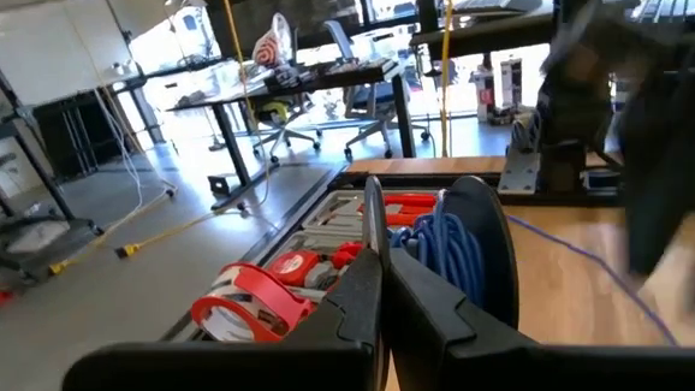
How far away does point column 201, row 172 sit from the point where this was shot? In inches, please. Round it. 146
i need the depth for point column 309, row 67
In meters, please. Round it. 2.27
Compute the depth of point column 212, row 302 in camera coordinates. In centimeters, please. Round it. 40
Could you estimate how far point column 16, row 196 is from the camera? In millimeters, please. 3419
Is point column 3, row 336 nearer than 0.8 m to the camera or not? No.
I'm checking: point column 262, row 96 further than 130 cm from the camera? Yes.
